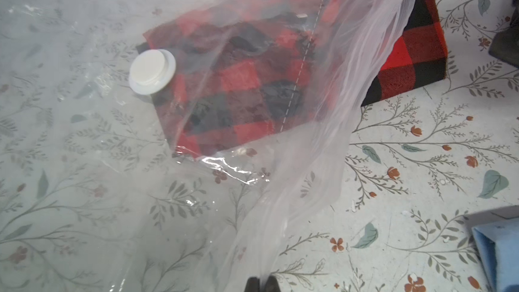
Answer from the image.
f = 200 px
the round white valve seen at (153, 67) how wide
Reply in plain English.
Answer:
Side to side, the width of the round white valve seen at (153, 67) is about 5.3 cm.
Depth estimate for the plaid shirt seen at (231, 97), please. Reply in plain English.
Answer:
The camera sees the plaid shirt seen at (231, 97) at a depth of 22.2 cm.
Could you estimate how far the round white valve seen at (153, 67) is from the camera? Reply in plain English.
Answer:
Relative to the camera, the round white valve seen at (153, 67) sits at a depth of 22.6 cm.
